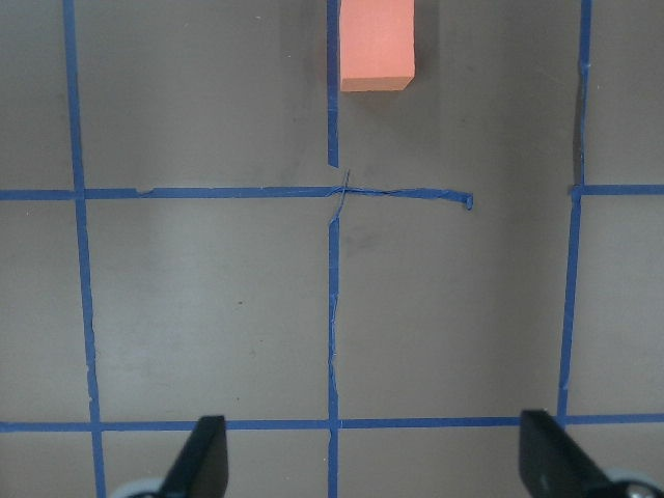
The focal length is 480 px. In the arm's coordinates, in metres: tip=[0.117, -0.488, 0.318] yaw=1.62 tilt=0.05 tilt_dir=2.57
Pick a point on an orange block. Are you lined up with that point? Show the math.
Orange block: at (377, 28)
Going straight down, the gripper lands at: (340, 287)
Gap right in the image ≈ 0.033 m
Gap up in the image ≈ 0.223 m
Image right, in the arm's axes = (cos(yaw), sin(yaw)) = (cos(1.62), sin(1.62)) = (-0.049, 0.999)
Image up, in the arm's axes = (-sin(yaw), cos(yaw)) = (-0.999, -0.049)
Move = gap right · image right + gap up · image up = 0.033 · (-0.049, 0.999) + 0.223 · (-0.999, -0.049) = (-0.224, 0.022) m
Target = tip + move = (0.117, -0.488) + (-0.224, 0.022) = (-0.107, -0.466) m
Distance to move = √((-0.224)² + 0.022²) = 0.225 m
Lined up (within 0.02 m)? 0.225 ≥ 0.02, so no
